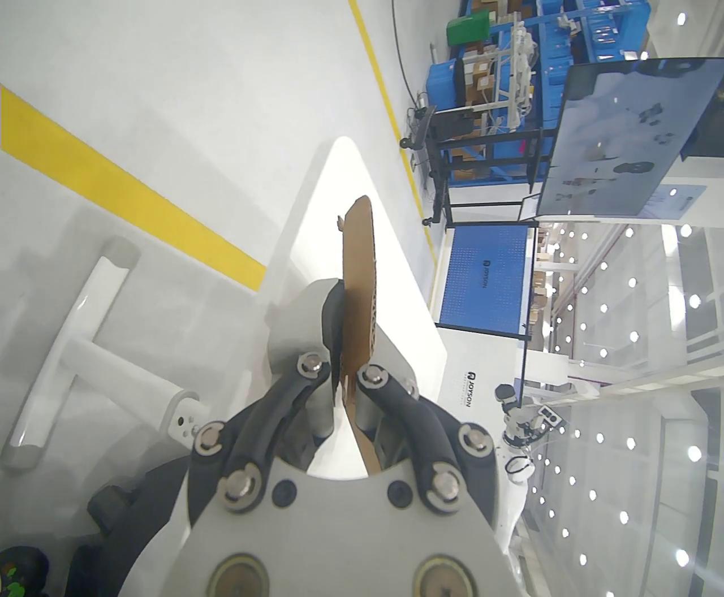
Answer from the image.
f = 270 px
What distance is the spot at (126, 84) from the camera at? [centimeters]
about 54.8 centimeters
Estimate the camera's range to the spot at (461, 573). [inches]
about 1.8 inches
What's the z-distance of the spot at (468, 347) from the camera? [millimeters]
about 3272 millimeters
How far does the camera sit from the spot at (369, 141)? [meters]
about 1.580 meters
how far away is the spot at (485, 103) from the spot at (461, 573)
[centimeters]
about 356.2 centimeters
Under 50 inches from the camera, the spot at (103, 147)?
yes
